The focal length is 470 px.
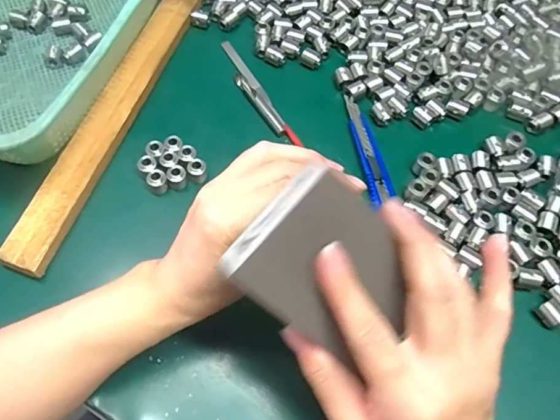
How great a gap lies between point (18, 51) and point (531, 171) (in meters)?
0.491

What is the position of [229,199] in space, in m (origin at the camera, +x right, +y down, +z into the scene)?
(-0.028, -0.006, 0.259)

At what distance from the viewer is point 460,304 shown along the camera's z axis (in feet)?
0.789

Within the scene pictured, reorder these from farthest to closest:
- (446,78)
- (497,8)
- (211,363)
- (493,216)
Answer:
(497,8) → (446,78) → (493,216) → (211,363)

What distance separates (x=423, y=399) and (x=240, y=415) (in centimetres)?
14.8

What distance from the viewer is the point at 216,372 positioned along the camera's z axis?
1.104 feet

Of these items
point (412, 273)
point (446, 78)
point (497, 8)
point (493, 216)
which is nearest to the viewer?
point (412, 273)

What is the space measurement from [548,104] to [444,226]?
0.171 m

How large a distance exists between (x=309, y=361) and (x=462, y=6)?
427 millimetres

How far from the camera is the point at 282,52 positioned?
463 mm

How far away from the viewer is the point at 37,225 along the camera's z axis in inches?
13.84

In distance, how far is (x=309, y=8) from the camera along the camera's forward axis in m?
0.487

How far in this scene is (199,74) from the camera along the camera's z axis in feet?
1.563

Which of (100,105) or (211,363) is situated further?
(100,105)

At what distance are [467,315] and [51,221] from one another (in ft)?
0.961

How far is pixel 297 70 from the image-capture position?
463mm

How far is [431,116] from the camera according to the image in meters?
0.437

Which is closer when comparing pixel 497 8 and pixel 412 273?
pixel 412 273

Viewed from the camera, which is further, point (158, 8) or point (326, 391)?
point (158, 8)

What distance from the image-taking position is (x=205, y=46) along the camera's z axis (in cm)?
48.4

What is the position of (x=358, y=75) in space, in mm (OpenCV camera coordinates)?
(74, -129, 453)

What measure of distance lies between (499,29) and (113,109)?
389 mm

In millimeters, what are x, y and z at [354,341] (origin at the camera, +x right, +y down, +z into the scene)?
(33, 60, 223)
